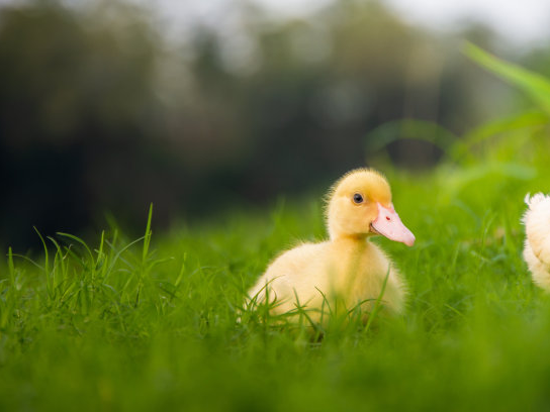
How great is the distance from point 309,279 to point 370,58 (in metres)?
25.4

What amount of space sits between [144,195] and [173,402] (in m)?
19.6

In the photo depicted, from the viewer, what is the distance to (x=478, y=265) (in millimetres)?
2850

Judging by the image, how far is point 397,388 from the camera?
1.61 meters

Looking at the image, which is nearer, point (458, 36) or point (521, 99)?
point (521, 99)

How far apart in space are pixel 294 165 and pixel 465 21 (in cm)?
1199

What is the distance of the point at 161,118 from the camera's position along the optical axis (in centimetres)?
2153

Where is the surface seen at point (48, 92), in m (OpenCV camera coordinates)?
(-7.82, -3.92, 20.22)

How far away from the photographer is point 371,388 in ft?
5.43

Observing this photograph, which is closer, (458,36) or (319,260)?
(319,260)

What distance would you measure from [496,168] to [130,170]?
18263 millimetres

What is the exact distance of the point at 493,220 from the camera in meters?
3.43

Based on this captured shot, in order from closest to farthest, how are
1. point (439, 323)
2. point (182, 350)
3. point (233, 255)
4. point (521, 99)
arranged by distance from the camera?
point (182, 350) → point (439, 323) → point (233, 255) → point (521, 99)

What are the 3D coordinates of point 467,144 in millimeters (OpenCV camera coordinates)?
(1627, -517, 4908)

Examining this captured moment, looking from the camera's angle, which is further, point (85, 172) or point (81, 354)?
point (85, 172)

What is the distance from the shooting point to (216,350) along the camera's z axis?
2030 millimetres

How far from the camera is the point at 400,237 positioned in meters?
2.29

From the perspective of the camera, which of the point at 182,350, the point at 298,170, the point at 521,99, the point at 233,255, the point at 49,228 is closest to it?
the point at 182,350

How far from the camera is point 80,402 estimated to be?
1.59 m

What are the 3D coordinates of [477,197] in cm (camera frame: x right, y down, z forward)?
(149, -6, 427)

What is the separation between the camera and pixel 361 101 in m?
26.2

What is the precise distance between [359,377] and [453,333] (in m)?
0.61

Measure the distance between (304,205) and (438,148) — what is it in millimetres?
17933
